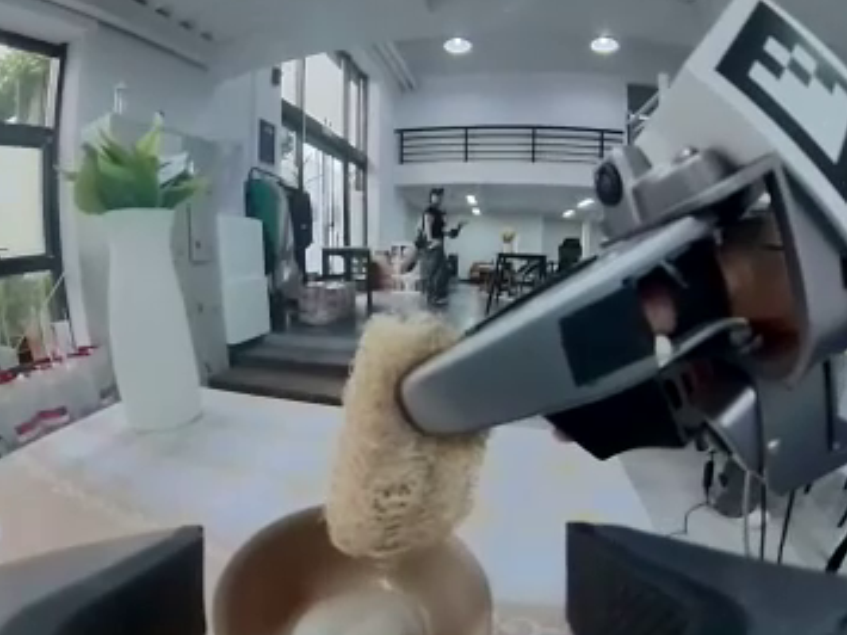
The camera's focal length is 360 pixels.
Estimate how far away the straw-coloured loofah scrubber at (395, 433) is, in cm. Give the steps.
Physical size ≈ 5.4 cm
Edge pixels: (342, 425), (485, 449)
Size in the image = √((485 - 342)² + (449 - 425)²) = 145 px
Distance from the camera = focal length · physical size / size in the image = 360 · 5.4 / 145 = 13.4 cm
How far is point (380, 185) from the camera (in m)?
5.881
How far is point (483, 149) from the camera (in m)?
5.681
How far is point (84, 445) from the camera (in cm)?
29.8
